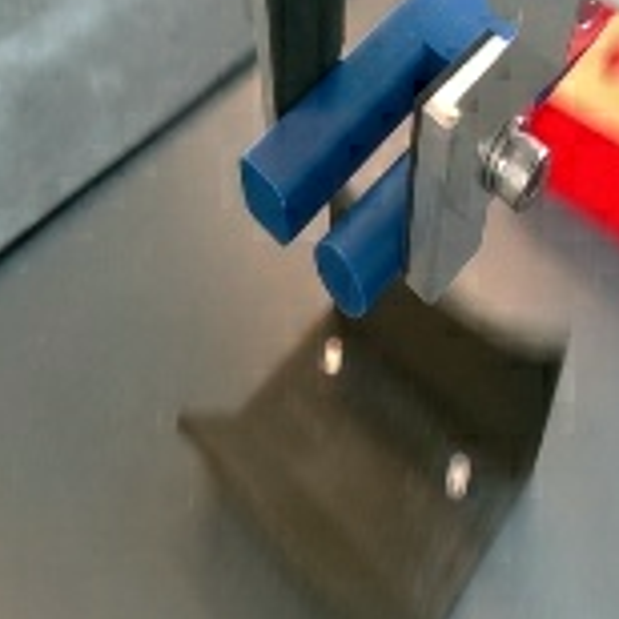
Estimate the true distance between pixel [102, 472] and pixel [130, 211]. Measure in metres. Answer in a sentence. The distance from pixel [102, 472] to pixel [130, 211] is 0.137 m.
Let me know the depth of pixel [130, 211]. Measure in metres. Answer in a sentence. In this image, the depth of pixel [130, 211] is roughly 0.393 m.
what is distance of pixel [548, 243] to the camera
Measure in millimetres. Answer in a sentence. In camera coordinates, pixel [548, 243] has a depth of 349 mm.
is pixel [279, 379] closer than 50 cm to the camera Yes
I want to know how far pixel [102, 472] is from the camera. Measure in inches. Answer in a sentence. The distance between the lens and pixel [102, 472] is 12.1 in.
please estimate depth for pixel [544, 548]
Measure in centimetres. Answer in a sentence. The camera sees pixel [544, 548] at a depth of 26.6 cm.
